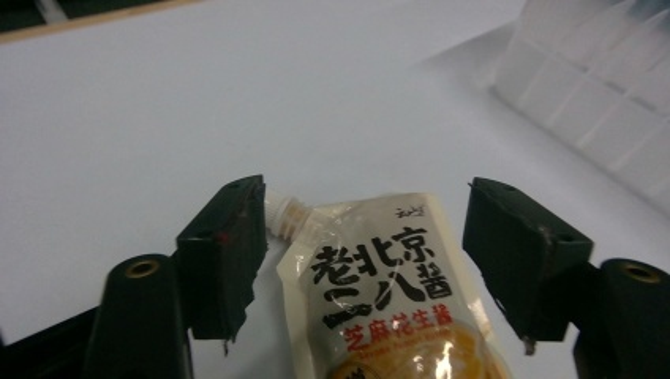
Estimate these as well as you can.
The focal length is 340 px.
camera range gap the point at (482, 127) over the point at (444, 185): 0.04 m
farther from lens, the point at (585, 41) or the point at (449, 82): the point at (449, 82)
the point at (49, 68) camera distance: 0.22 m
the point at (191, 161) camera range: 0.19 m
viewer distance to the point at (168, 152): 0.20 m
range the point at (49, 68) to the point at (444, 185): 0.26 m
